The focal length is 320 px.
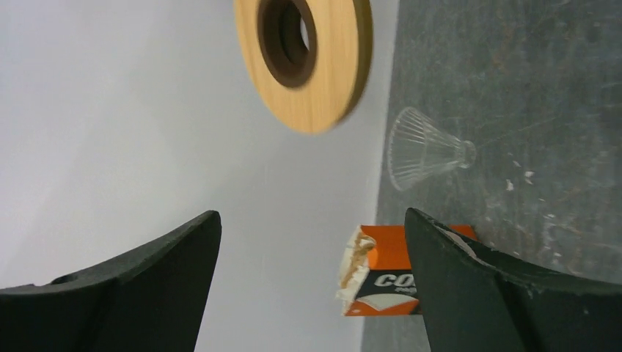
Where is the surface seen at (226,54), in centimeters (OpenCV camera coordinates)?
(-17.0, -23.2, 60.0)

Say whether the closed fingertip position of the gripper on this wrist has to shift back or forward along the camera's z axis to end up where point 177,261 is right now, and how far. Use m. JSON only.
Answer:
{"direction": "back", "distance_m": 0.048}

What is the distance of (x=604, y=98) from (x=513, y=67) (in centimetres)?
9.9

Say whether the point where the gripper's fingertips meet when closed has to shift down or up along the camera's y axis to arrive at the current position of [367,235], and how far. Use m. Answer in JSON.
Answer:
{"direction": "down", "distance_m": 0.042}

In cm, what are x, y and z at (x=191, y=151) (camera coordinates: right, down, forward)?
(-24.7, -5.1, 63.0)

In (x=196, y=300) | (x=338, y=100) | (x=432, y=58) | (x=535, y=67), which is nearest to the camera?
(x=196, y=300)

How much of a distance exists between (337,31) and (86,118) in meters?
0.618

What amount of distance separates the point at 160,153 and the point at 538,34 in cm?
61.5

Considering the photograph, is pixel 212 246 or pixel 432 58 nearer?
pixel 212 246

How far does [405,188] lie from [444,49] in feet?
0.701

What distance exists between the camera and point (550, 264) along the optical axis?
10.23 inches

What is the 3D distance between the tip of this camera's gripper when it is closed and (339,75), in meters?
0.075

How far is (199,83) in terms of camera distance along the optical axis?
605mm

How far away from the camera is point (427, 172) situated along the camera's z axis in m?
0.460

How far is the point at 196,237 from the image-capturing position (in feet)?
0.385

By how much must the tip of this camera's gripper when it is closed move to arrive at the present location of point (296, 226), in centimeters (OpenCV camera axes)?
(-4.0, 8.9, 54.3)

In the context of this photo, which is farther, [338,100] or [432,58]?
[432,58]

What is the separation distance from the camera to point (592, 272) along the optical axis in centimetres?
22.7

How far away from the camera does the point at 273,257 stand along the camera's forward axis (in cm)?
70.1

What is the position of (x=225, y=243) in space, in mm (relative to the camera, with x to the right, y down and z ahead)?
(-194, 142, 681)

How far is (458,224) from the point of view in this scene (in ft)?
1.205

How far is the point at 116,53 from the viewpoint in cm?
57.4

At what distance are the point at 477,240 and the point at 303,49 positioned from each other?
28.1cm

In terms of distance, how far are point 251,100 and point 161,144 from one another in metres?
0.198

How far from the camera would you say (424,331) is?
46.0cm

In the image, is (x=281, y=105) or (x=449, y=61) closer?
(x=281, y=105)

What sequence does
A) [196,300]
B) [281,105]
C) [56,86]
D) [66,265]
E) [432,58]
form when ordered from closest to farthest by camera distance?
[196,300] < [281,105] < [432,58] < [56,86] < [66,265]
